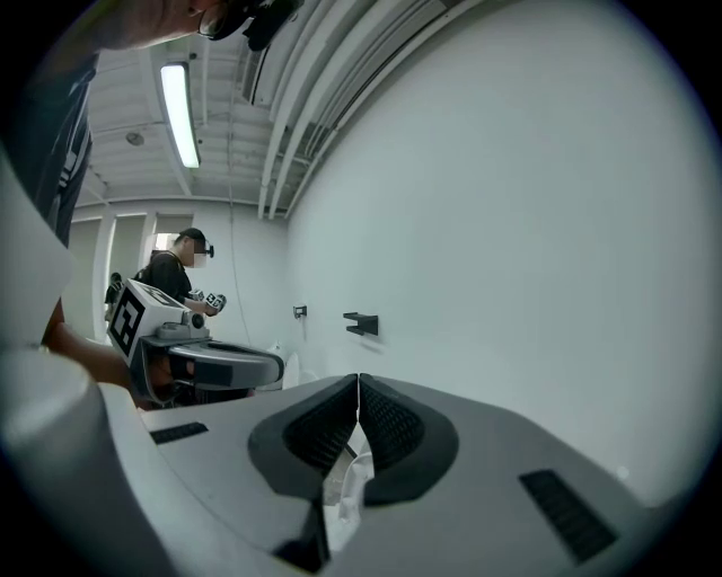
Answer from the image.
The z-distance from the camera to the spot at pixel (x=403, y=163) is 61 cm.
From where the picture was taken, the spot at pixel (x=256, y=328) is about 223 cm away.
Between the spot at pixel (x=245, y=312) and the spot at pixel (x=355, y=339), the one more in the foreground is the spot at pixel (x=355, y=339).
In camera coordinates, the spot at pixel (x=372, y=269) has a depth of 80 cm.
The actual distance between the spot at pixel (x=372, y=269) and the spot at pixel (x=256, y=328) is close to 221 cm.
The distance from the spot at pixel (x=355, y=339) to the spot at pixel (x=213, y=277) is 234 cm.
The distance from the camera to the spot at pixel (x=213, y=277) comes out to 198 cm.
